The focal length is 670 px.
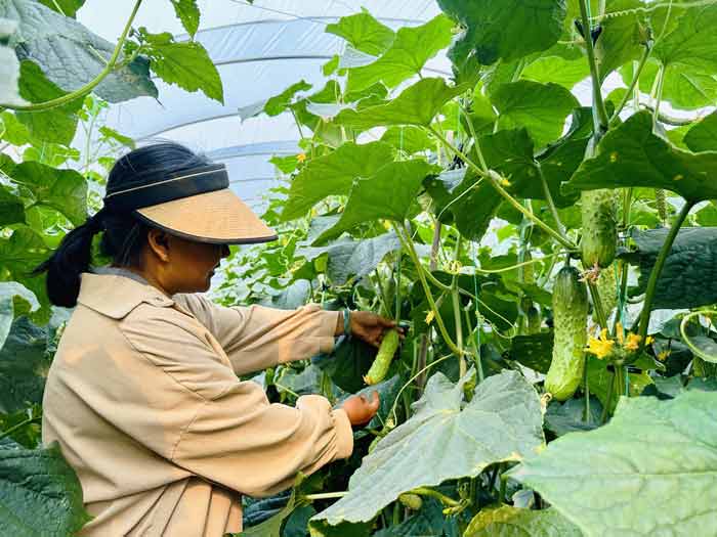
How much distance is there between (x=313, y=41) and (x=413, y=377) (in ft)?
20.5

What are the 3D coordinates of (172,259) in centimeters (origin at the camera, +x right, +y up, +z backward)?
(-35, 2, -124)

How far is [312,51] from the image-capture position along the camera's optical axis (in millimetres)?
7027

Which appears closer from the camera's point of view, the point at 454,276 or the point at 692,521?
the point at 692,521

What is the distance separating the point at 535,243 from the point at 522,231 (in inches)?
5.3

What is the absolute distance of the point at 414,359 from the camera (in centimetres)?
124

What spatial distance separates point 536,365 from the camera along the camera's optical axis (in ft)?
3.55

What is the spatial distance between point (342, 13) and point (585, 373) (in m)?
5.71

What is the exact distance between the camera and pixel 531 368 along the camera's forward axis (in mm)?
1118

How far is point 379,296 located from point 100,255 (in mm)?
576

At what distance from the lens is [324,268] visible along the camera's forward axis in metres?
1.53

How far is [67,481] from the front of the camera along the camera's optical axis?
2.84 ft

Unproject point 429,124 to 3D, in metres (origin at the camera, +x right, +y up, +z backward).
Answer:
(0.10, 0.21, -0.95)

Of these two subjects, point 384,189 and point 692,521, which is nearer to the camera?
point 692,521

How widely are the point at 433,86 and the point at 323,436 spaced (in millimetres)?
596

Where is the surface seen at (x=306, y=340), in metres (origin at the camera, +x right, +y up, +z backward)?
(-0.11, -0.16, -1.48)

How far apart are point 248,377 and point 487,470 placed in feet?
4.13

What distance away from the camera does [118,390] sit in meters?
1.06

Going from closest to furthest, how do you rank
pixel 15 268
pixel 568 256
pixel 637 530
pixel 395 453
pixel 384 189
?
pixel 637 530 < pixel 395 453 < pixel 568 256 < pixel 384 189 < pixel 15 268

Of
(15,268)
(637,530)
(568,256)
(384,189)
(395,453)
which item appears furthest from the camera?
(15,268)

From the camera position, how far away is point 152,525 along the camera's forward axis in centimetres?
107

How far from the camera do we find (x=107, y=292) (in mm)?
1170

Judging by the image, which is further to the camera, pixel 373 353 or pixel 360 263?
pixel 373 353
